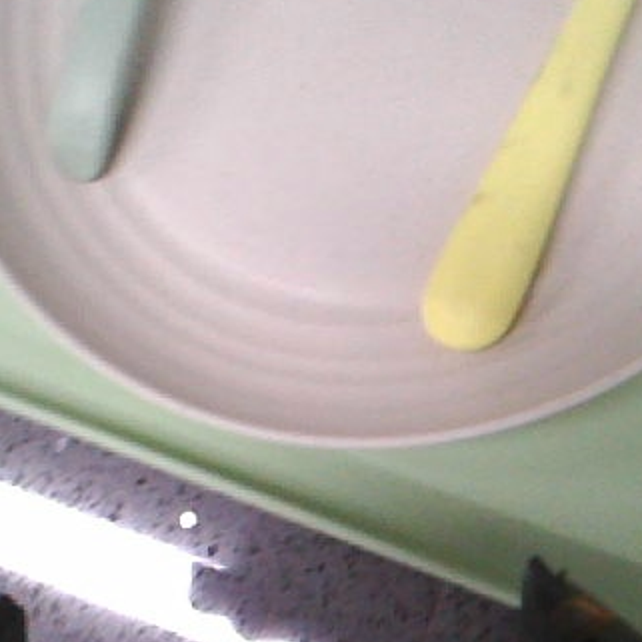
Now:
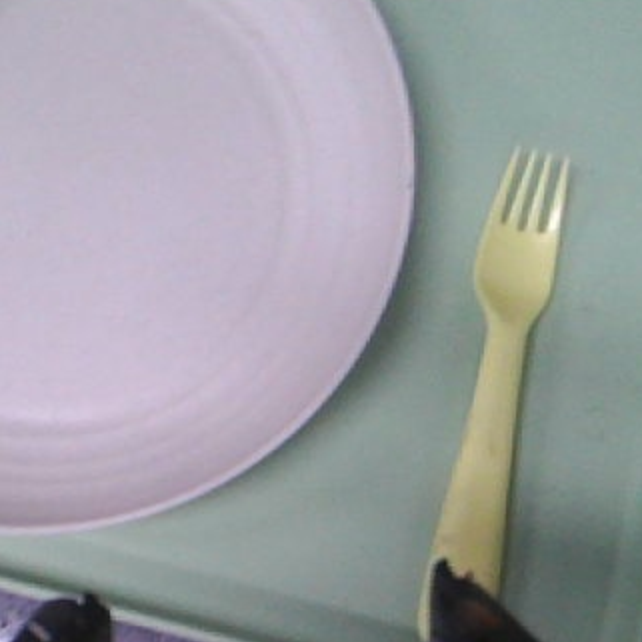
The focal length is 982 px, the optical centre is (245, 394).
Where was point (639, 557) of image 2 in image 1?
out of view
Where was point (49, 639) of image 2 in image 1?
on the gripper
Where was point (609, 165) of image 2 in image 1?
out of view
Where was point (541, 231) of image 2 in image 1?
out of view
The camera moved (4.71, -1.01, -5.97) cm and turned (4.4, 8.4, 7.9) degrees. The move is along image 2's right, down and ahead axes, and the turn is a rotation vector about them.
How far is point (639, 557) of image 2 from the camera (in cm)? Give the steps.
Same point in image 1: out of view, so can't triangulate
Estimated depth ~ 29.5 cm
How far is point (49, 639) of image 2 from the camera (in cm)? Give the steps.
Same point in image 1: it moves with the camera, so can't triangulate
Estimated depth ~ 9.9 cm
